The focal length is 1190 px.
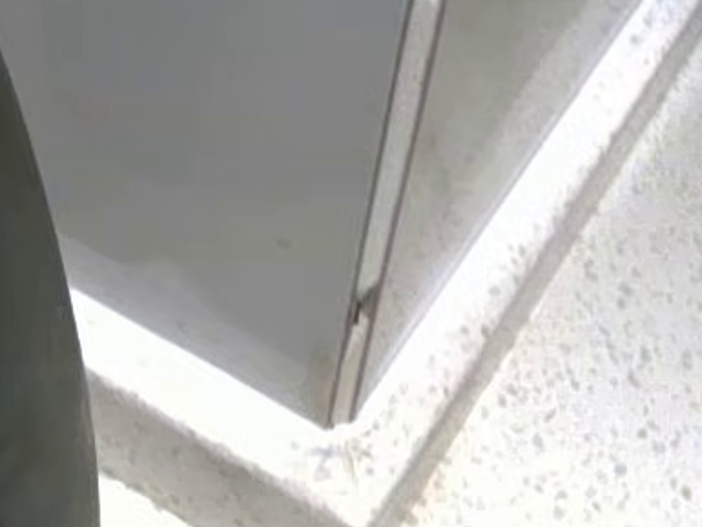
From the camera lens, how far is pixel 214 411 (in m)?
0.269

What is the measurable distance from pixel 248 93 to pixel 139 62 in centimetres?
2.4

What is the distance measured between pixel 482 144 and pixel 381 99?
63mm

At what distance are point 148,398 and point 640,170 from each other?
0.197 m

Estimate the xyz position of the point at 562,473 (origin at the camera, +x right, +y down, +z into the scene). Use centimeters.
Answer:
(5.4, 5.4, 31.9)

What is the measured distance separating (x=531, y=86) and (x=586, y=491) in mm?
107

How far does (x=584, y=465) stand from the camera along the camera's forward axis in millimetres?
320

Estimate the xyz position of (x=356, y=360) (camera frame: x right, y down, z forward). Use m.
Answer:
(0.001, 0.020, 0.250)

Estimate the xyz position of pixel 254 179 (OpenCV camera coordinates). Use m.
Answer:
(-0.019, -0.016, 0.224)

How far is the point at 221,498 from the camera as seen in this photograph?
0.278 meters

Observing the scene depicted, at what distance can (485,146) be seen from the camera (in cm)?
26.2

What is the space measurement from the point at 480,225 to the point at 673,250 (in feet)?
0.318

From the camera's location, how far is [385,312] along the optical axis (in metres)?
0.244

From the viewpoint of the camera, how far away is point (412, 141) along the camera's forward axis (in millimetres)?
202

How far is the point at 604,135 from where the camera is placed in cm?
34.7

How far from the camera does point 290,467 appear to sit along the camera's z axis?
26.3 centimetres

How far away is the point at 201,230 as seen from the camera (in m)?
0.241

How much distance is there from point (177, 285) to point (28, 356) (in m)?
0.152
